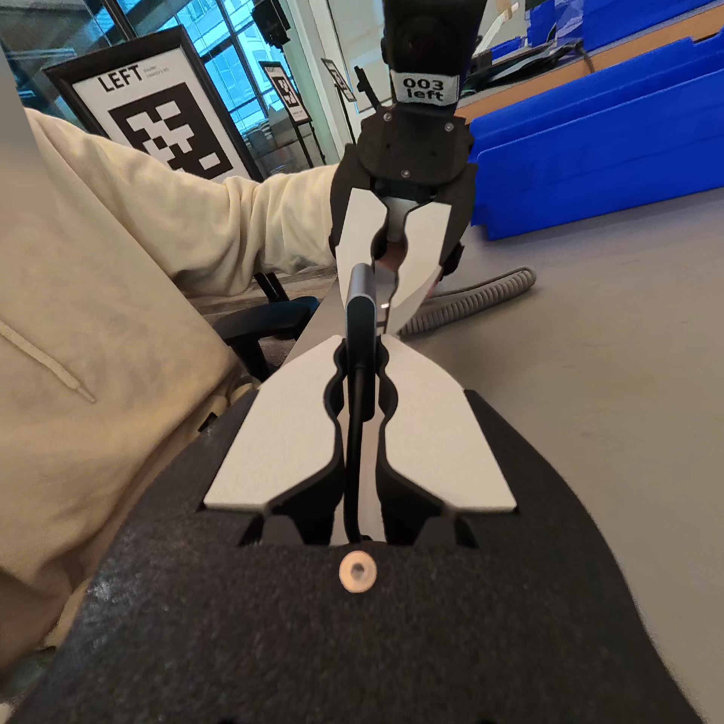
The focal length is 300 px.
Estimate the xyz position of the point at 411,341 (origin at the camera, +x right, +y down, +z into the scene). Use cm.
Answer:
(4.8, -2.0, 29.4)

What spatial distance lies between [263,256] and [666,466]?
486mm

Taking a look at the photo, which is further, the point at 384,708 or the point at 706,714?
the point at 706,714

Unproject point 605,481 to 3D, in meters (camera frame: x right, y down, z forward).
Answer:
(0.126, 0.062, 0.157)

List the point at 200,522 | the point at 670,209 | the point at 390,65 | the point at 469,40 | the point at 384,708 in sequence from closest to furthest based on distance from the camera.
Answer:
the point at 384,708, the point at 200,522, the point at 469,40, the point at 390,65, the point at 670,209

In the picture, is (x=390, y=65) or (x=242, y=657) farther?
(x=390, y=65)

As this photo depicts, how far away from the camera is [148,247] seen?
40.9cm

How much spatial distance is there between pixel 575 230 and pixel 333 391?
1.219 feet

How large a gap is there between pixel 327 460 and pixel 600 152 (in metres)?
0.393

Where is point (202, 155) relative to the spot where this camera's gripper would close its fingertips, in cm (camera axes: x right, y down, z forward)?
(-32.7, -41.4, 48.0)

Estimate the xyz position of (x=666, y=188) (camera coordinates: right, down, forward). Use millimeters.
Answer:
(306, -175, 306)

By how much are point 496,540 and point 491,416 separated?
0.035 meters

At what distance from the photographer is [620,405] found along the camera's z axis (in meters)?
0.182

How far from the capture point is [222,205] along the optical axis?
16.46 inches

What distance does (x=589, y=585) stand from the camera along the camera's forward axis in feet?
0.168

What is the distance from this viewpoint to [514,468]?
71mm

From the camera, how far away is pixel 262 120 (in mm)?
4088

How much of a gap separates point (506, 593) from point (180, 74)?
0.855 meters

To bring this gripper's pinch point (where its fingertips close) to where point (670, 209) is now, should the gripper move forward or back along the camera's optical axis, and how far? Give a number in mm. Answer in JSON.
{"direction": "forward", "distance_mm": 159}

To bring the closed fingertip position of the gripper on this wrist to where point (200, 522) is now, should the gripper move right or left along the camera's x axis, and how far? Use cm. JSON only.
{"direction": "left", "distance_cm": 3.1}

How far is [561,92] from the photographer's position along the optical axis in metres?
0.409

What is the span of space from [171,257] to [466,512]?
0.491m

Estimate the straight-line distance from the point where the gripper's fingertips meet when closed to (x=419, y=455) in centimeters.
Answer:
7.9

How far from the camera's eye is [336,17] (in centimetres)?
372.0

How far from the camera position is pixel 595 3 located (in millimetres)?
509

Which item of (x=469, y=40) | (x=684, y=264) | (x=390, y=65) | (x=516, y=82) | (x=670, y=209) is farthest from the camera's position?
(x=516, y=82)

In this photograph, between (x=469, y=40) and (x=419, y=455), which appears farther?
(x=469, y=40)
